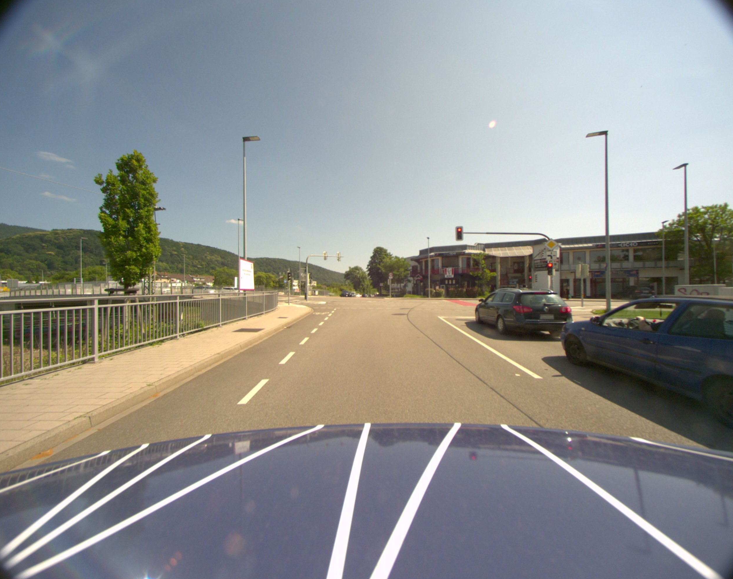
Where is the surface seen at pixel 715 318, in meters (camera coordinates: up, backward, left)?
(-0.34, -3.06, -4.06)

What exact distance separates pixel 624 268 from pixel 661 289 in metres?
5.05

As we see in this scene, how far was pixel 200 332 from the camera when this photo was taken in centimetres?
902

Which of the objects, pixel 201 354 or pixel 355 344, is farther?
pixel 355 344

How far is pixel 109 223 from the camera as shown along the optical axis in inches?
290

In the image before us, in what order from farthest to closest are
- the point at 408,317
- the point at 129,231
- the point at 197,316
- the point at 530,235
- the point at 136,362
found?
the point at 530,235
the point at 408,317
the point at 197,316
the point at 129,231
the point at 136,362

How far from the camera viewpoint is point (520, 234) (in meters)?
18.1

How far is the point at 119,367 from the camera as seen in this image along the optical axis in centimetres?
557

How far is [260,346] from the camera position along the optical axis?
8121 mm

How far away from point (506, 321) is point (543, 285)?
1430 inches

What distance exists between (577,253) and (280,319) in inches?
1881

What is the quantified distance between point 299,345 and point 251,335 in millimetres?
2350

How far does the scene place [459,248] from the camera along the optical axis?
44.7 m

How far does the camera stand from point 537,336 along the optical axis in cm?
743

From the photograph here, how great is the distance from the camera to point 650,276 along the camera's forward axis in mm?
35612

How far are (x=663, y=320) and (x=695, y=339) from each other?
1283 millimetres

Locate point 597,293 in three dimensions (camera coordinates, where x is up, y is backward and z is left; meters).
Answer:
(-0.56, -37.81, -33.10)

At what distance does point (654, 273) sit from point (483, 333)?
142ft

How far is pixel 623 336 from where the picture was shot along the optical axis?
445 centimetres

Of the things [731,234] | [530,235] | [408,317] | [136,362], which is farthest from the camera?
[731,234]

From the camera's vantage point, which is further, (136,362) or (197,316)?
(197,316)

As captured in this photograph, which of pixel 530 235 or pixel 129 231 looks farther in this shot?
pixel 530 235

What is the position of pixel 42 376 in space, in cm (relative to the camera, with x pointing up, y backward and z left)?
(-156, -481, 581)
